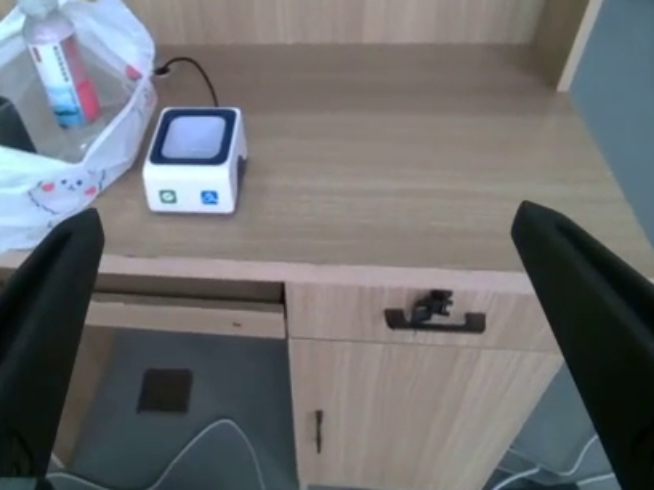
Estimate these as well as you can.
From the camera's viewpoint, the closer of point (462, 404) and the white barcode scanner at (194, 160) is the white barcode scanner at (194, 160).
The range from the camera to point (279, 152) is 63.3 centimetres.
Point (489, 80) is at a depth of 75.4 centimetres.
